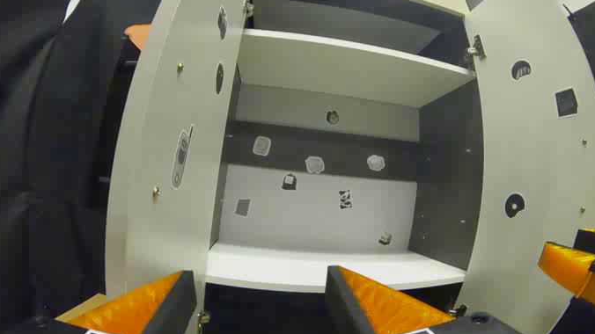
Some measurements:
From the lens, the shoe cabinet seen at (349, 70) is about 610 mm away.
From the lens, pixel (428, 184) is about 681 mm away.
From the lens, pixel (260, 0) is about 587 mm away.
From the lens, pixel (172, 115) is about 183 mm away.
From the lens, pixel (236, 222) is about 698 mm away.
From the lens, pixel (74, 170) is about 777 mm away.
